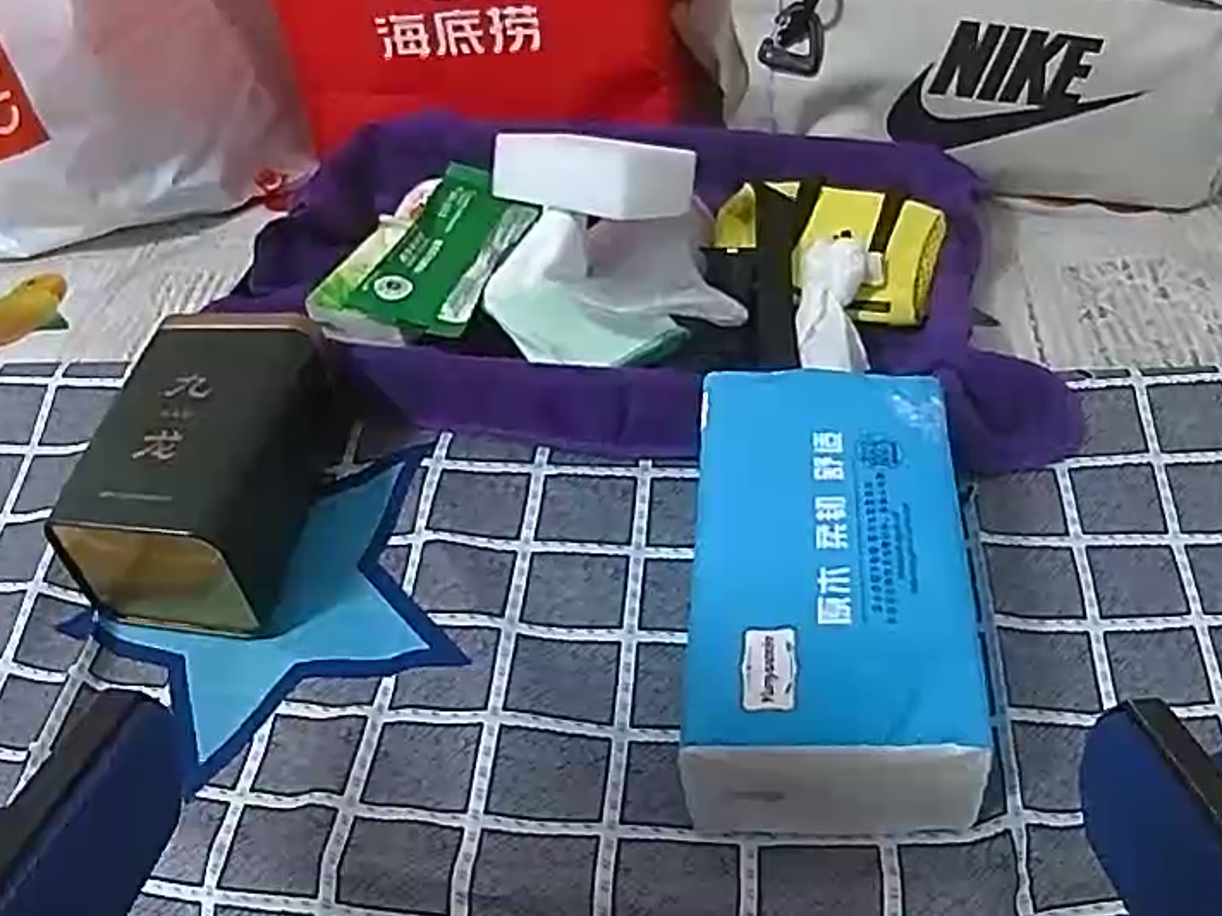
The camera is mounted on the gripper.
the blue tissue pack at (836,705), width about 0.085 m
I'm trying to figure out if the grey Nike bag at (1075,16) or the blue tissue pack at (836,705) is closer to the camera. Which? the blue tissue pack
